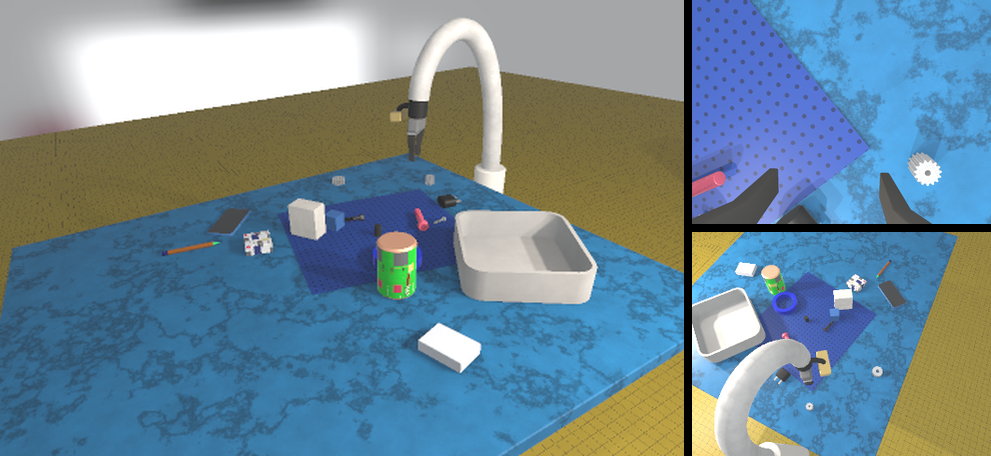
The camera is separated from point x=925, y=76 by 19.1 cm.
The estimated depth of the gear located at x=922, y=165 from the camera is 17.6 cm.
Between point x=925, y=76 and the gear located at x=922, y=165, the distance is 8.9 cm.
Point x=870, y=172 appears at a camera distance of 20.6 cm.
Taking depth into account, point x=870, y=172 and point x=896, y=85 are 9.9 cm apart.
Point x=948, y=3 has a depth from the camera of 18.2 cm.
